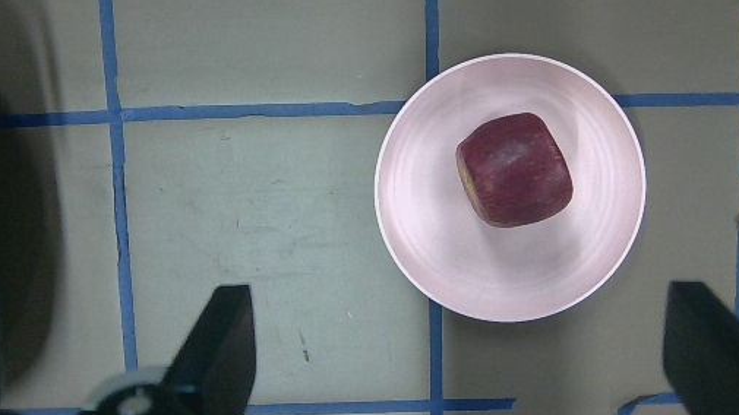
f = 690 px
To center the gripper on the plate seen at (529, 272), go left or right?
Right
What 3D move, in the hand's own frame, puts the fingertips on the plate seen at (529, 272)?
Right by 7.2 centimetres, down by 13.9 centimetres and forward by 34.3 centimetres
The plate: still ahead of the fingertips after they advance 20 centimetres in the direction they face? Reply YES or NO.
YES
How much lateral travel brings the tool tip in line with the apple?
Right by 4.8 centimetres
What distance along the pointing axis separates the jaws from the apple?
Roughly 28.0 centimetres
